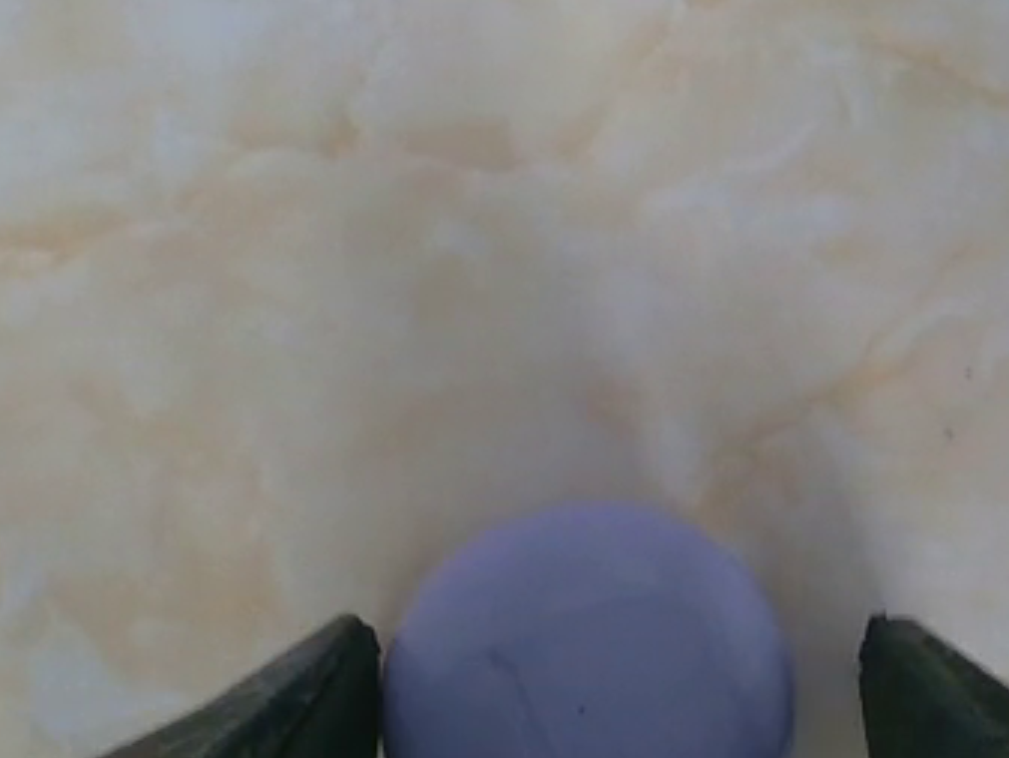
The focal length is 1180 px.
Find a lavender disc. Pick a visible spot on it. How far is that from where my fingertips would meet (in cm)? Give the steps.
Where the fingertips would meet: pixel (629, 639), depth ≈ 14.9 cm
Lavender disc: pixel (588, 702), depth ≈ 13.0 cm
Forward = object depth − fingertip depth = 13.0 − 14.9 = -1.9 cm
Right of the fingertips ≈ -0.4 cm
Down from the fingertips ≈ 0.4 cm
Straight-line distance = √(forward² + right² + down²) = √((-1.9)² + (-0.4)² + 0.4²) = 2.0 cm
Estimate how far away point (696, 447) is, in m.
0.154
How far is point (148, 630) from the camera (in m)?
0.153
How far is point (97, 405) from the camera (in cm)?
15.6
